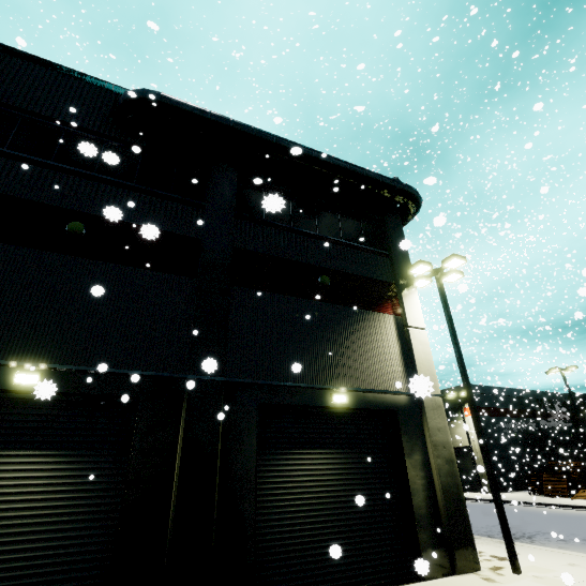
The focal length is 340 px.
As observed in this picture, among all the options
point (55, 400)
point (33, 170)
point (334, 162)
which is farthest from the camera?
point (334, 162)

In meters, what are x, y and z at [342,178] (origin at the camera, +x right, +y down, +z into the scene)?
(2.07, -4.80, 14.20)

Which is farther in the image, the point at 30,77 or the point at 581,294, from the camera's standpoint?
the point at 30,77

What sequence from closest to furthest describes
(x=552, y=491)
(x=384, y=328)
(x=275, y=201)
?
(x=275, y=201), (x=384, y=328), (x=552, y=491)

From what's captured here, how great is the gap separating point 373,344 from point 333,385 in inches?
94.2

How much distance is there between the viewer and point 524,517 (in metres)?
21.8

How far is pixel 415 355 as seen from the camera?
1282 cm

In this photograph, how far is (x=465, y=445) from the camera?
40084mm

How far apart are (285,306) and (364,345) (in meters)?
3.21

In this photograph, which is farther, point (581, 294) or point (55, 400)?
point (55, 400)

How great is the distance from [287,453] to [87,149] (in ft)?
30.8

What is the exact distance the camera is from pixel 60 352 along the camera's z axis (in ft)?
26.5

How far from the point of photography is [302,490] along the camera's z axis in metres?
9.60

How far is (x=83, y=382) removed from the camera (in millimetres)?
8043

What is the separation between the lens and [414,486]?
10776 millimetres

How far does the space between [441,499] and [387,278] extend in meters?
7.77

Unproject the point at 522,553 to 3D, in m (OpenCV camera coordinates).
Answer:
(7.87, 8.92, 12.26)

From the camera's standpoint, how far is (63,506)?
7300 mm

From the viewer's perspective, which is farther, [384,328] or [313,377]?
[384,328]

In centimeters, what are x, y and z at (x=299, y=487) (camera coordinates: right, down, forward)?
(18, 532, 958)

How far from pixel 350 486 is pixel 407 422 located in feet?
9.49

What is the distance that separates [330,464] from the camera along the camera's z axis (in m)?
10.2

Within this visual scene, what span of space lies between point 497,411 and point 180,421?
144 ft
